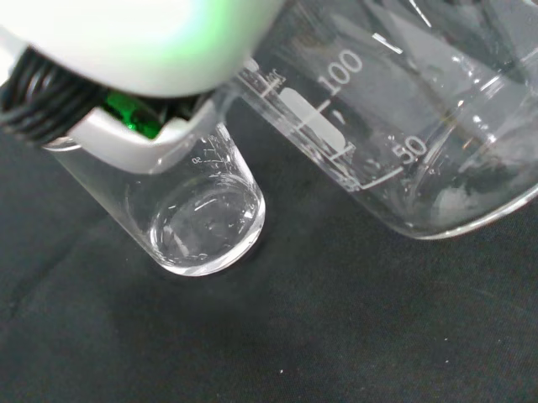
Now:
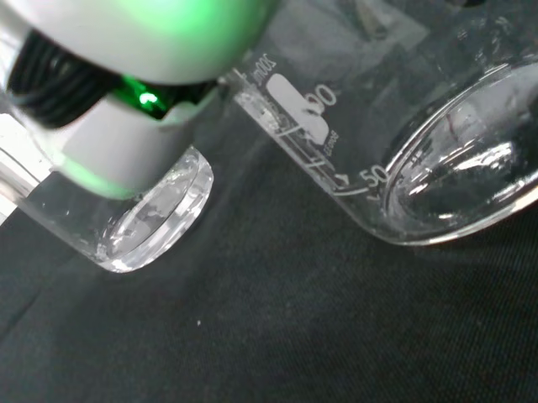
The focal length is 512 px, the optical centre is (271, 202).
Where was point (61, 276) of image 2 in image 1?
[93, 239]
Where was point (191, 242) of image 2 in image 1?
[248, 272]
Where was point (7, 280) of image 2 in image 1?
[9, 208]
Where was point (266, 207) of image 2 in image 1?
[324, 273]
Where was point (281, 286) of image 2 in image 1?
[344, 360]
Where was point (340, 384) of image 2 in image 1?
out of view
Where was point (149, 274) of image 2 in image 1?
[206, 287]
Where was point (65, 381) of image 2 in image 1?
[133, 364]
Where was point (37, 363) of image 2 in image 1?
[91, 332]
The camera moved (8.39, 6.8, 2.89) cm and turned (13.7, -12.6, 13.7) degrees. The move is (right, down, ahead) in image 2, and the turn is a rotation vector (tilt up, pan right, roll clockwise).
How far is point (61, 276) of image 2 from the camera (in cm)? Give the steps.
Match in image 1: (93, 239)
Lens distortion: small
Corrected for the turn = (93, 239) rotated by (-13.7, 12.6, -13.7) degrees = (234, 390)
Shift in x = 234 - 61 = 173 px
Pixels from centre = 234 - 271 = -37 px
Depth = (focal length * move right - pixels from centre * move ahead) / shift = (512 * 8.39 - (-37) * 2.89) / 173 = (4295.68 - (-106.93)) / 173 = 4402.61 / 173 = 25.4 cm
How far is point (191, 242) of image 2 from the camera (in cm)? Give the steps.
Match in image 1: (248, 272)
Lens distortion: small
Corrected for the turn = (248, 272) rotated by (-13.7, 12.6, -13.7) degrees = (398, 395)
Shift in x = 398 - 191 = 207 px
Pixels from centre = 398 - 271 = 127 px
Depth = (focal length * move right - pixels from centre * move ahead) / shift = (512 * 8.39 - 127 * 2.89) / 207 = (4295.68 - 367.03) / 207 = 3928.65 / 207 = 19.0 cm
